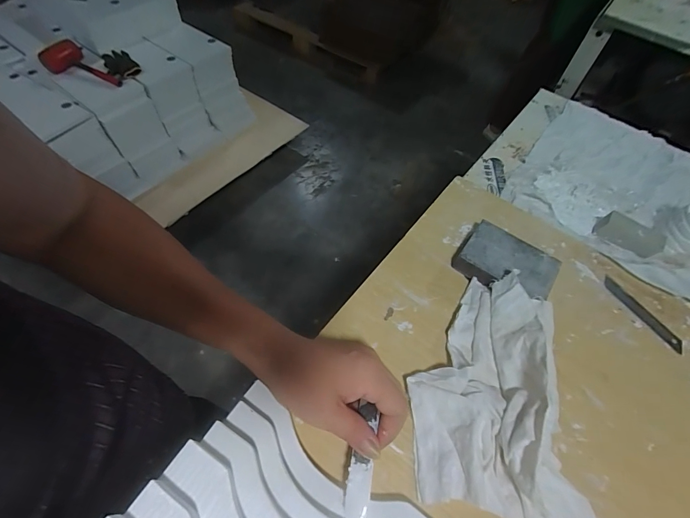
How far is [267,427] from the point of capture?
0.973 feet

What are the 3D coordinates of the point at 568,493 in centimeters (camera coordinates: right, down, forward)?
(17.7, 18.5, 28.2)

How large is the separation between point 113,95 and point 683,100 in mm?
1764

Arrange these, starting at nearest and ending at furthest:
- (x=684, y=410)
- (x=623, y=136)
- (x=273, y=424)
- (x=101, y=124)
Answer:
(x=273, y=424) < (x=684, y=410) < (x=623, y=136) < (x=101, y=124)

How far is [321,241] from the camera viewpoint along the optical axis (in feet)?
4.876

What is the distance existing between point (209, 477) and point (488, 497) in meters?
0.222

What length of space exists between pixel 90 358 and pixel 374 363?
0.366m

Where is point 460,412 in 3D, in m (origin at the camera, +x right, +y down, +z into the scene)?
(0.099, 0.131, 0.306)

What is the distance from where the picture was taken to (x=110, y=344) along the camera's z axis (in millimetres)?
488

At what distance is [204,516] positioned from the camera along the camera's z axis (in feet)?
0.758

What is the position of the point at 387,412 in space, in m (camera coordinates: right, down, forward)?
(0.032, 0.117, 0.273)

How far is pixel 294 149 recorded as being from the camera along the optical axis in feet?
5.759

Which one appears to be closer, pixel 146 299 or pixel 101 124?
pixel 146 299

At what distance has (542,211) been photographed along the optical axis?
482 millimetres

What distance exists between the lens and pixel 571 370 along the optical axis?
359 millimetres

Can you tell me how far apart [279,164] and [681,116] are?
145.6 cm

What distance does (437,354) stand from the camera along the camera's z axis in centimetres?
35.8

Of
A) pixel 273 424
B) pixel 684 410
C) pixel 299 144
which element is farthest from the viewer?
pixel 299 144

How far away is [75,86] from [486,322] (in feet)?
5.441

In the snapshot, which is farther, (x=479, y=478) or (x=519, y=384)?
(x=519, y=384)

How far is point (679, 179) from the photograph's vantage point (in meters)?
0.525

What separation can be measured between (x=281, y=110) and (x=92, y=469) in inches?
63.30

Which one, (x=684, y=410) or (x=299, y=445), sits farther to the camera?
(x=684, y=410)
